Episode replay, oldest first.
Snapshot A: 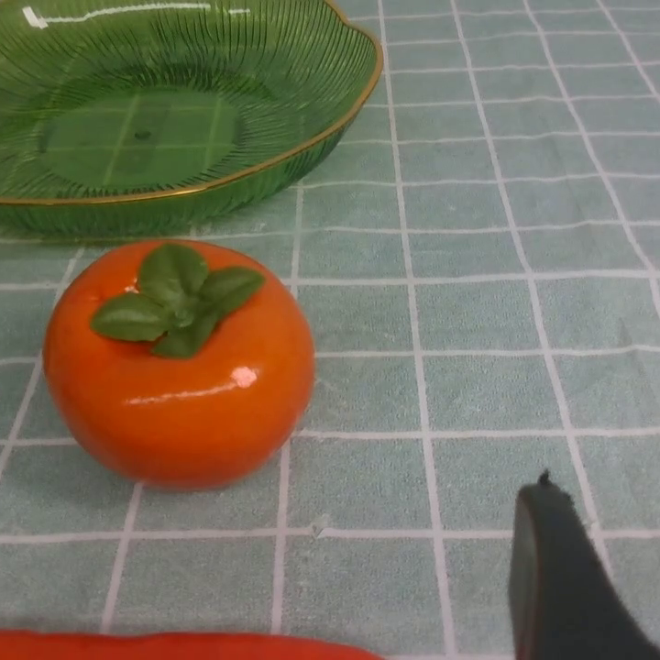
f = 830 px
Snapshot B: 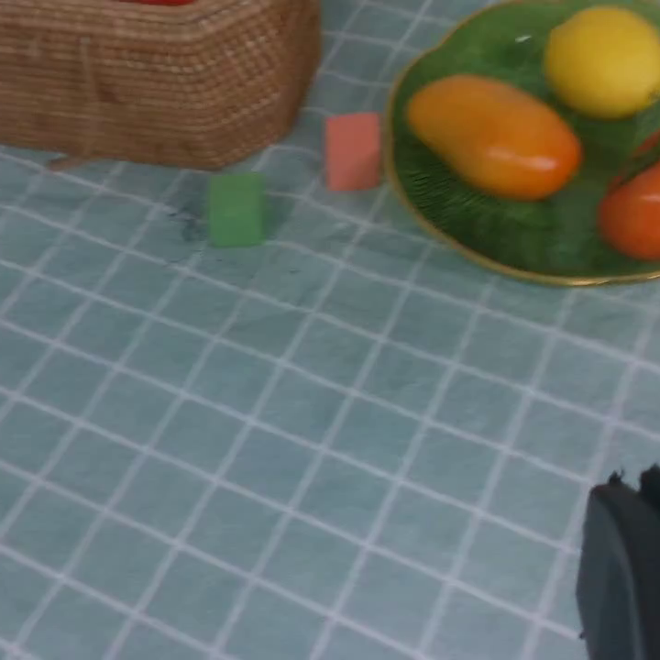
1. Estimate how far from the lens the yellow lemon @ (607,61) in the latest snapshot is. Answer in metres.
The yellow lemon @ (607,61) in the latest snapshot sits about 0.546 m away.
